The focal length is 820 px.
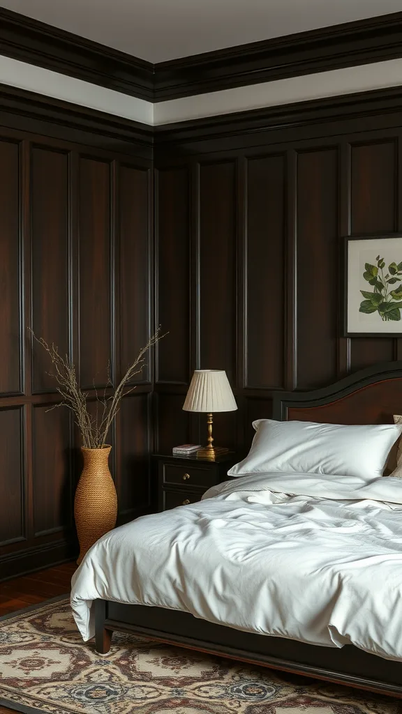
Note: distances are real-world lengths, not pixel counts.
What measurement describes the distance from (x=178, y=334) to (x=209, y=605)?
2.81 metres

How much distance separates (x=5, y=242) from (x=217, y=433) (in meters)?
1.89

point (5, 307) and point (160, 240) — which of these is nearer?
point (5, 307)

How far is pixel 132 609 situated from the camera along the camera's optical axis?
11.1ft

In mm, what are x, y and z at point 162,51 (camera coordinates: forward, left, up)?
(5062, 240, 1897)

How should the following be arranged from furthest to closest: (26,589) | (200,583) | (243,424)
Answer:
(243,424) > (26,589) > (200,583)

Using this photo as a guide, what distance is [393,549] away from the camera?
3.12m

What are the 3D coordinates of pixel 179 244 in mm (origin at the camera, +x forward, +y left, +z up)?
(5652, 152, 780)

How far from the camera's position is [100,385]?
5.32m

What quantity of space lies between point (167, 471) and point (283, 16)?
9.19ft

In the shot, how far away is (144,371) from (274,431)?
1.38 meters

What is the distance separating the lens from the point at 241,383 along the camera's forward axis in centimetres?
535

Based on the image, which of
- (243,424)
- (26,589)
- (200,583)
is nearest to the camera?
(200,583)

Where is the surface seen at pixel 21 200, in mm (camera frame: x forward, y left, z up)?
(4707, 1032, 903)

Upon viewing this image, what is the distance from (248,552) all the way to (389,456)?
150 centimetres

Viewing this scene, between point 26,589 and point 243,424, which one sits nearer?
point 26,589

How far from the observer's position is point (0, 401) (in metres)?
4.59

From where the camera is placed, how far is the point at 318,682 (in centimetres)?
320

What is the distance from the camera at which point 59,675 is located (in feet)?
10.7

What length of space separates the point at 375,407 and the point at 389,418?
0.10 meters

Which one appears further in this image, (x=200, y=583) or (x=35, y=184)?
(x=35, y=184)

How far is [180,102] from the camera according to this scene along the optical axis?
5.50 m

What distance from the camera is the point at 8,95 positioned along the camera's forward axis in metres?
4.52
